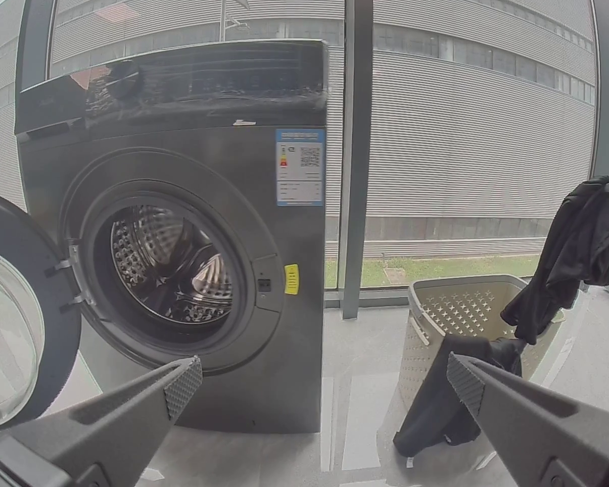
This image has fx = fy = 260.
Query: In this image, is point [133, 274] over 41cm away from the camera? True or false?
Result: true
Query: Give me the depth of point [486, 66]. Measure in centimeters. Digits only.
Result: 83.6
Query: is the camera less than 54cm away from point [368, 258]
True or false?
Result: false
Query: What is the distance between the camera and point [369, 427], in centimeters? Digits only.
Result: 62.4
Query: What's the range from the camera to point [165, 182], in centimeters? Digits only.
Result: 37.7
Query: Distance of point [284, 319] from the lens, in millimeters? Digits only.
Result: 458
